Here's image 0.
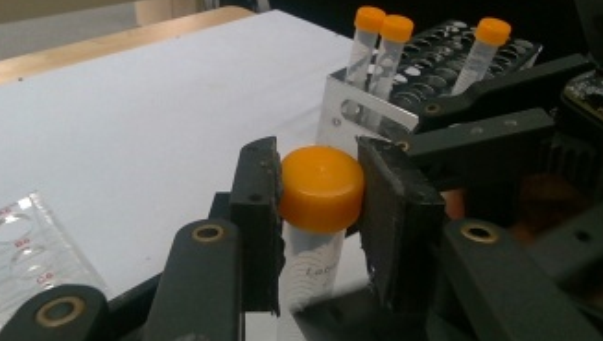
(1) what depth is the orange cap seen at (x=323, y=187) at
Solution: approximately 10.0 centimeters
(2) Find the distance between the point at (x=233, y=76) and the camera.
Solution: approximately 45.8 centimeters
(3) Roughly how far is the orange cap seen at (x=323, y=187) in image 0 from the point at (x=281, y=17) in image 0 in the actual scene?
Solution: approximately 58.9 centimeters
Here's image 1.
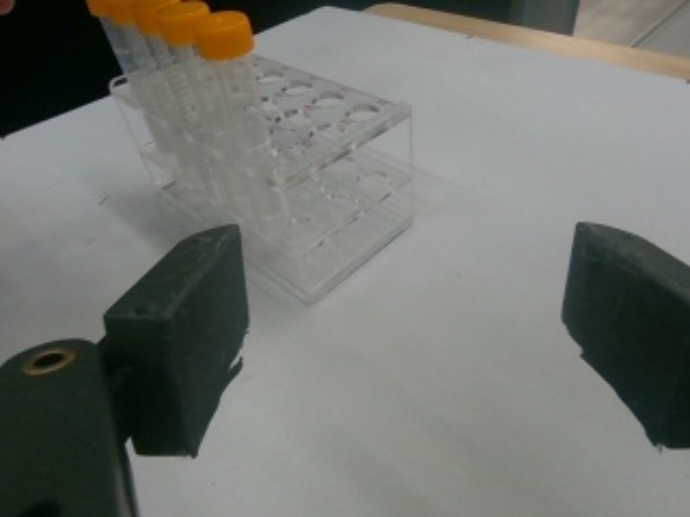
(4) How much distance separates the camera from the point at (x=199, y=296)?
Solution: approximately 8.0 centimeters
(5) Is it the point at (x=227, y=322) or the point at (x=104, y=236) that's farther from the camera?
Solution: the point at (x=104, y=236)
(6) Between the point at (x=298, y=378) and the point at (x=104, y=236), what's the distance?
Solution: approximately 16.4 centimeters
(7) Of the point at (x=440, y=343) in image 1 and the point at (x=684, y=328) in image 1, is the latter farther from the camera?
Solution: no
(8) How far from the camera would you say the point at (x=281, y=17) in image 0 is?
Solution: approximately 63.2 centimeters
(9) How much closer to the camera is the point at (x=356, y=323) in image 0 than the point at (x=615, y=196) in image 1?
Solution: 16.5 centimeters
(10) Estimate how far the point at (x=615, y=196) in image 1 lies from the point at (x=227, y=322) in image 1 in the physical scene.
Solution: approximately 25.6 centimeters
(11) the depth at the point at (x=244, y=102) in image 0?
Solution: approximately 41.7 centimeters
